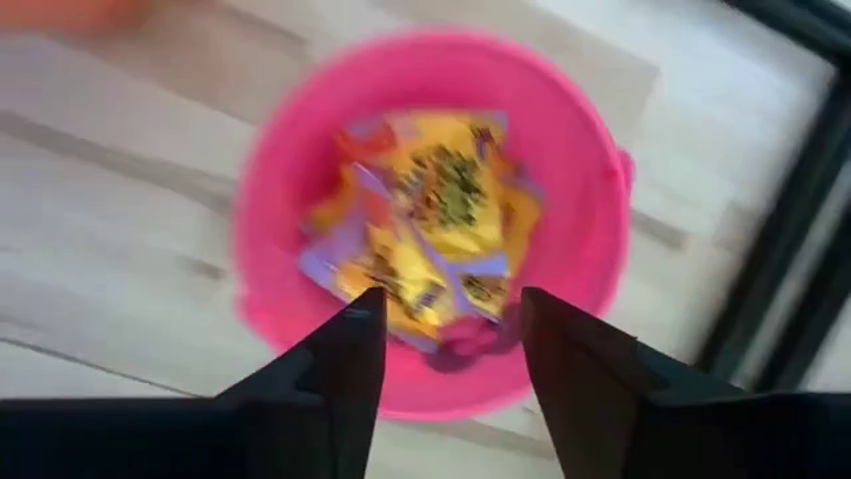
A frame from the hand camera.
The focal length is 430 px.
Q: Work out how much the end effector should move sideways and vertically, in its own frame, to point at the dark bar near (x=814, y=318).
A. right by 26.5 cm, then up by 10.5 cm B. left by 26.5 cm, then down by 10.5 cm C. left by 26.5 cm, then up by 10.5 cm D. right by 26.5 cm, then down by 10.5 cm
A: D
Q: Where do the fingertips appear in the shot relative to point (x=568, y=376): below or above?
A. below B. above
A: B
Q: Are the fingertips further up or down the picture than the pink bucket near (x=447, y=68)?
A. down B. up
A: A
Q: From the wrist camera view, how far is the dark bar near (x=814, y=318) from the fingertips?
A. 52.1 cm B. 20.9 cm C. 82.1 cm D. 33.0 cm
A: D
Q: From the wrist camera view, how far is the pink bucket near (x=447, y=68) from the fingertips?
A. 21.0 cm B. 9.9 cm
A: B
